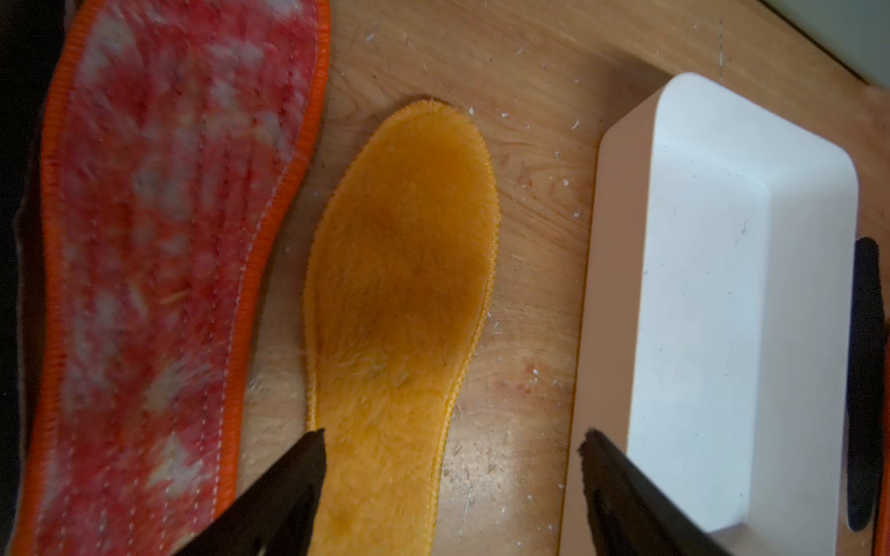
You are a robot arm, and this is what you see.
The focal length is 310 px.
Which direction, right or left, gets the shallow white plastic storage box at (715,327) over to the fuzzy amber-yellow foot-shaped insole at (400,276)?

Left.

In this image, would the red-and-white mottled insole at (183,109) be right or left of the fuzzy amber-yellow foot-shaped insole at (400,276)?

Left.

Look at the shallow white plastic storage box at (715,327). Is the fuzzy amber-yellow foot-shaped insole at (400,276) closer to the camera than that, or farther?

Closer.

